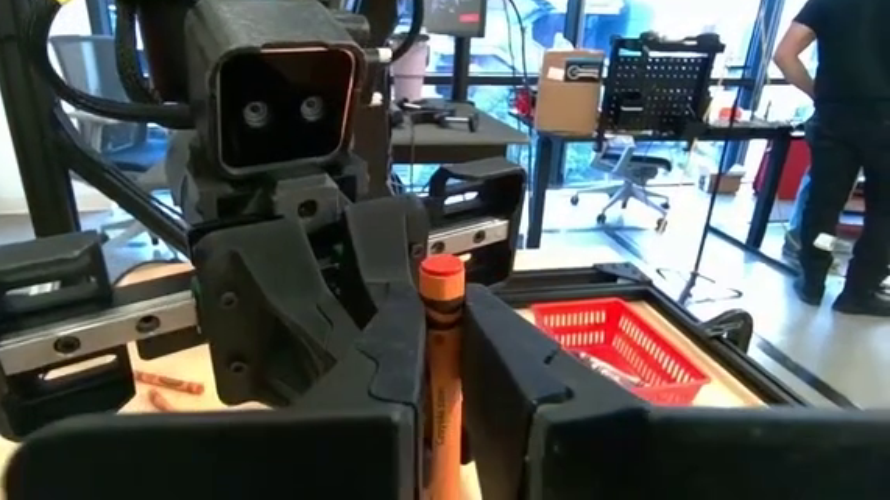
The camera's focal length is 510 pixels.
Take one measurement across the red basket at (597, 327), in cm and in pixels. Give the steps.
Physical size ≈ 16.4 cm
Edge pixels: (559, 302), (698, 391)
Size in pixels = √((698 − 559)² + (391 − 302)²) = 165 px
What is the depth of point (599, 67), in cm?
221.9
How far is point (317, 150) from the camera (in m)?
0.174
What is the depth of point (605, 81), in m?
2.190
